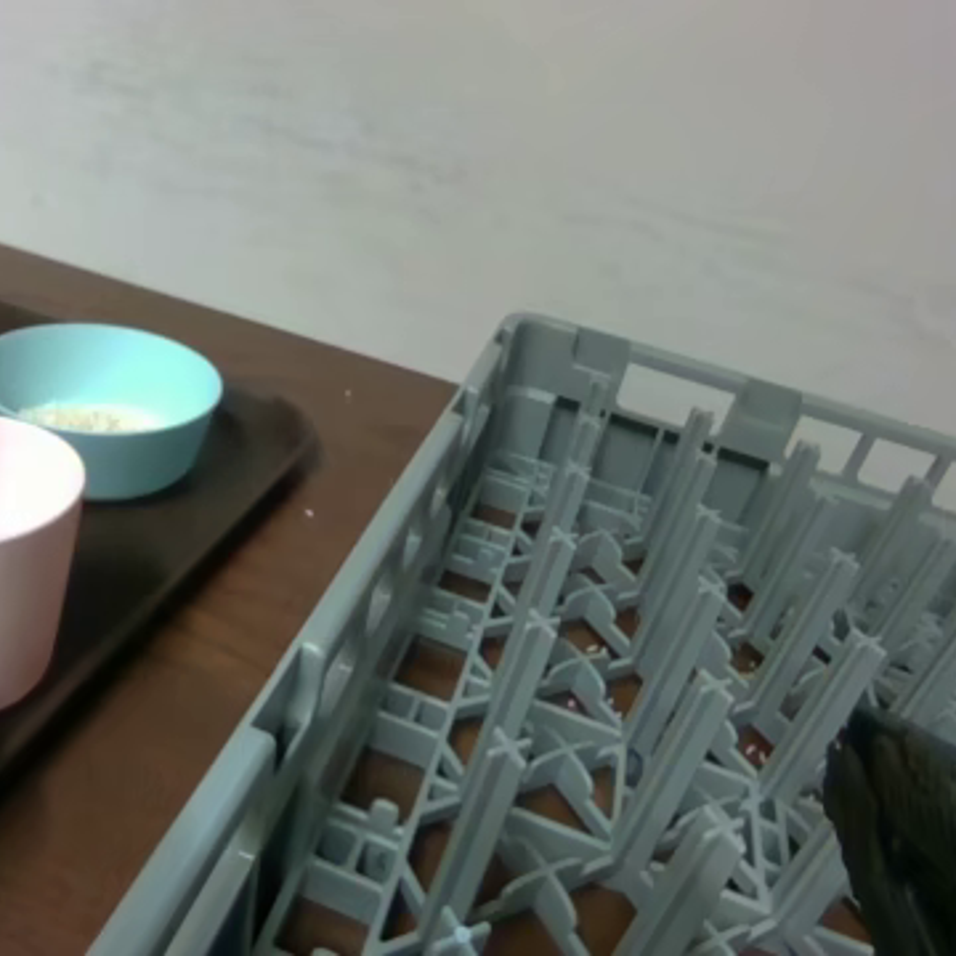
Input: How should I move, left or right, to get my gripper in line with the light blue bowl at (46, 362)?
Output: left
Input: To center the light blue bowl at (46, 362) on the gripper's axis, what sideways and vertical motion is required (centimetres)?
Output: 18.4 left; 6.4 down
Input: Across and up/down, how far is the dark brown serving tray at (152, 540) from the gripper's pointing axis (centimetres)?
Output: 11.2 left; 12.2 down
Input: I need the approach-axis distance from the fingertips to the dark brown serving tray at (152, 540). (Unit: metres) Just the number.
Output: 0.277
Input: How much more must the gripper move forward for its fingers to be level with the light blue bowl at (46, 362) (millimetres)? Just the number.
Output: 364
